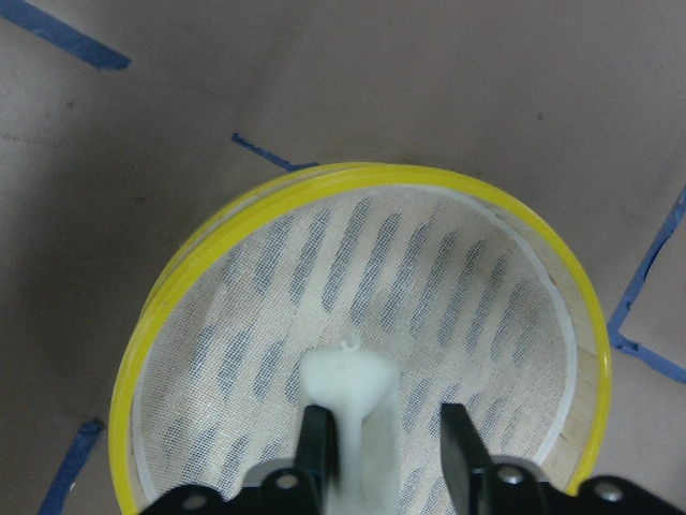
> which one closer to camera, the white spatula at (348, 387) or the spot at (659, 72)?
the white spatula at (348, 387)
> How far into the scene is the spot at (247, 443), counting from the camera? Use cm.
22.8 cm
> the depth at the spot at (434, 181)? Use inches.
7.5 in
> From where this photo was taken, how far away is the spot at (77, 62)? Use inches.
8.2 in
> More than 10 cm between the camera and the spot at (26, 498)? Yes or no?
yes
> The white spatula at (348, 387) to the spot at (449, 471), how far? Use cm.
3.9 cm
